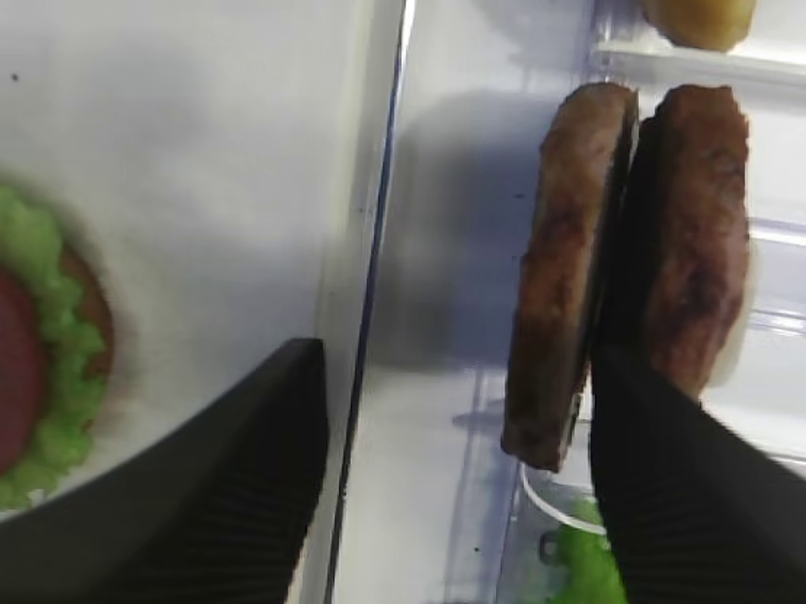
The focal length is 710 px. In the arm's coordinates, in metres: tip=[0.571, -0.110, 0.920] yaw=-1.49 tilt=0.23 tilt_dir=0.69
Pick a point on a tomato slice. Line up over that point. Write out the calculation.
Tomato slice: pixel (24, 363)
Where the gripper would land: (509, 249)
Gap right in the picture ≈ -0.141 m
Gap up in the picture ≈ -0.032 m
Picture right, in the arm's axes = (cos(yaw), sin(yaw)) = (cos(-1.49), sin(-1.49)) = (0.081, -0.997)
Picture up, in the arm's axes = (-sin(yaw), cos(yaw)) = (0.997, 0.081)
Move = gap right * picture right + gap up * picture up = -0.141 * (0.081, -0.997) + (-0.032) * (0.997, 0.081) = (-0.043, 0.138) m
Goal = tip + move = (0.571, -0.110) + (-0.043, 0.138) = (0.528, 0.028) m
Length of the move = sqrt((-0.043)^2 + 0.138^2) = 0.145 m
Lined up before the move (within 0.02 m)? 0.145 >= 0.02, so no
